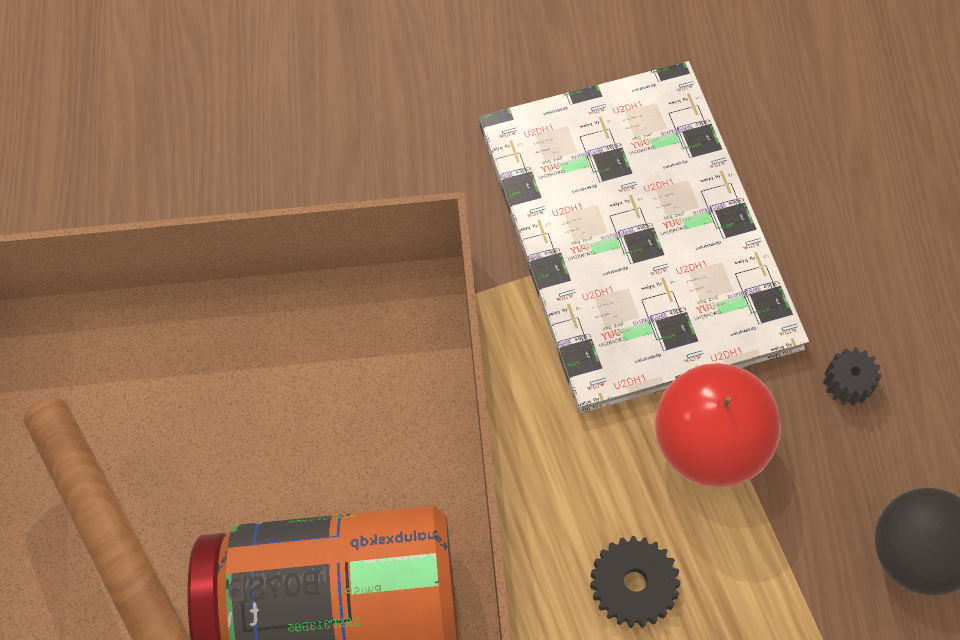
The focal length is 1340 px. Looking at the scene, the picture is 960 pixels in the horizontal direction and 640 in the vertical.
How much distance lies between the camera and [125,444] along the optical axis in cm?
77.4

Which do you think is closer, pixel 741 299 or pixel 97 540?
pixel 97 540

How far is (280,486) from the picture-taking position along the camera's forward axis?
2.499 feet

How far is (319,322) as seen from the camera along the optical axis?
80.3 cm

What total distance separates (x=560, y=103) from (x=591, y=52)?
0.054m

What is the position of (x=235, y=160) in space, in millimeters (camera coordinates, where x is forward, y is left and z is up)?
(854, 156, 102)

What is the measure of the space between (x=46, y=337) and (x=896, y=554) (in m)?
0.501

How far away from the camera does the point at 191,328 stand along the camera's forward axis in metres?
0.803

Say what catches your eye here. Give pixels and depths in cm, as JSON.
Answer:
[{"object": "gear", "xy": [852, 376], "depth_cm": 76.6}]

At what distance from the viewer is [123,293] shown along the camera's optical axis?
813 mm

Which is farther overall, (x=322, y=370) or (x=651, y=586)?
(x=322, y=370)

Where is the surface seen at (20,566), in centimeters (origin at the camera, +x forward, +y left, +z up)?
(74.6, 25.6, -13.7)

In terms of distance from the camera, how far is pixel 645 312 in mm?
790

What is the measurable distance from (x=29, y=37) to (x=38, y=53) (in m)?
0.015

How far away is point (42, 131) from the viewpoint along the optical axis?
34.11 inches

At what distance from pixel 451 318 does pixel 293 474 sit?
0.132m

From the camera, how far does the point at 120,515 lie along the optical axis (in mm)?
684

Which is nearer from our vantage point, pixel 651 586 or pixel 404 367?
pixel 651 586
